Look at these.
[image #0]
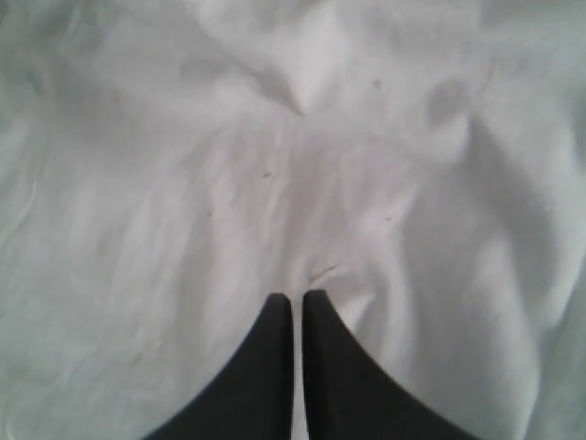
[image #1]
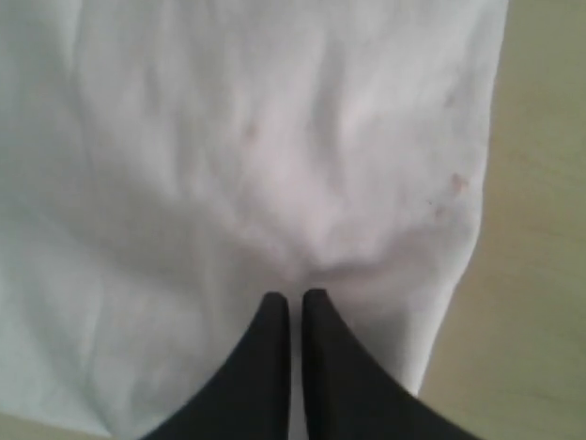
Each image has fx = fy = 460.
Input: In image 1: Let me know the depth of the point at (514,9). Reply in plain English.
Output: Measured from the camera, the point at (514,9) is 11.9 centimeters away.
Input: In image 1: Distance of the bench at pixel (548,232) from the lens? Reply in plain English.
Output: The range from the camera to the bench at pixel (548,232) is 13.0 centimeters.
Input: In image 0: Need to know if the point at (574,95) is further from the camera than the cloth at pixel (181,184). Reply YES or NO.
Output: NO
